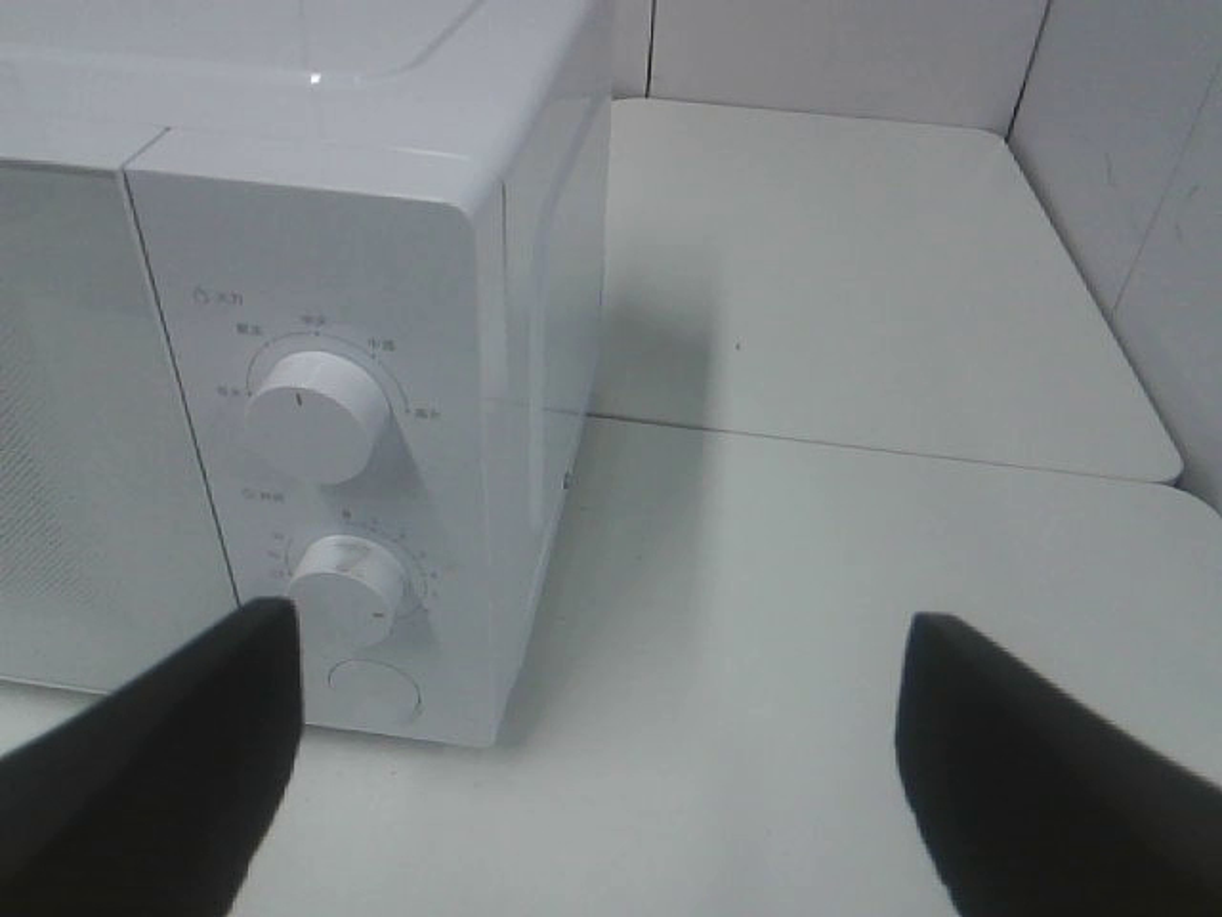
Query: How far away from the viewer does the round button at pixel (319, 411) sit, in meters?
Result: 0.264 m
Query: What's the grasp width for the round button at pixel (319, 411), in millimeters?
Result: 34 mm
